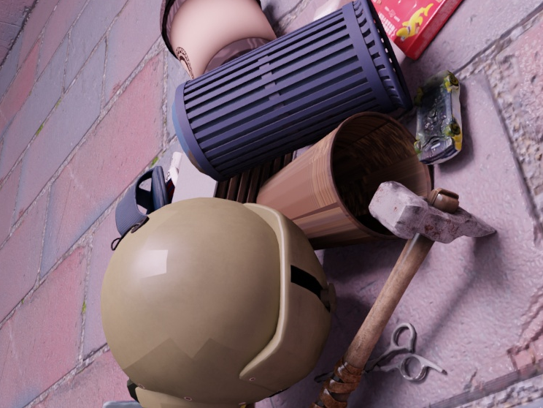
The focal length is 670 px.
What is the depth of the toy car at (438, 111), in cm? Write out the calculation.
Endpoints: (438, 73), (438, 164)
Physical size ~ 9.4 cm
Size in pixels = 164 - 73 = 91 px
Depth = focal length * physical size / size in pixels = 670 * 9.4 / 91 = 69.2 cm
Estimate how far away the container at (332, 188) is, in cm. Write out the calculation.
Endpoints: (296, 225), (413, 136)
Physical size ~ 16.2 cm
Size in pixels = sqrt((413 - 296)**2 + (225 - 136)**2) = 147 px
Depth = focal length * physical size / size in pixels = 670 * 16.2 / 147 = 73.8 cm
